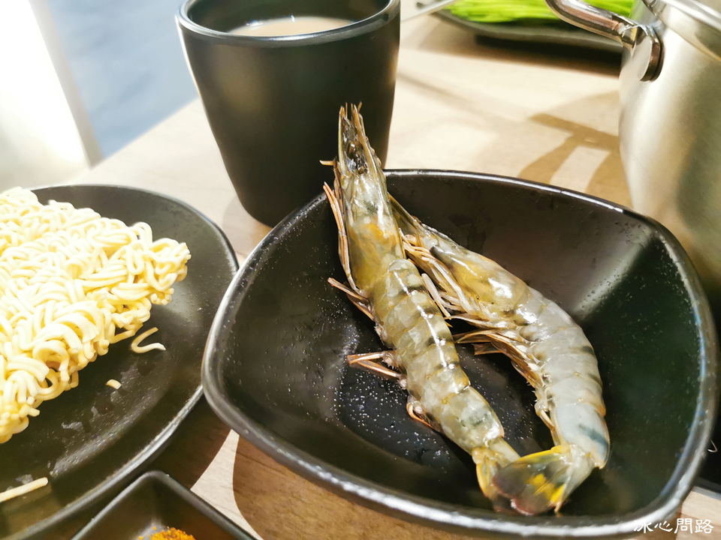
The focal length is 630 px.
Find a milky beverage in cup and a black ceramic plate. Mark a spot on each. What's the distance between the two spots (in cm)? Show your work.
Milky beverage in cup: pixel (291, 26), depth ≈ 22.1 cm
Black ceramic plate: pixel (535, 32), depth ≈ 33.2 cm
Offset in the image plane ≈ 12.2 cm
Depth offset = 33.2 - 22.1 = 11.1 cm
Straight-line distance = √(offset in the image plane² + depth offset²) = √(12.2² + 11.1²) = 16.5 cm
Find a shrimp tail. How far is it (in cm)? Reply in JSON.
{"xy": [543, 478], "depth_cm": 15.5}
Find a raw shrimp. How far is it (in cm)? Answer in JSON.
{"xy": [406, 310], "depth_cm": 20.1}
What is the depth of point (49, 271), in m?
0.190
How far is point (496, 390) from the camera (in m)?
0.190
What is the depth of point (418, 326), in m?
0.197
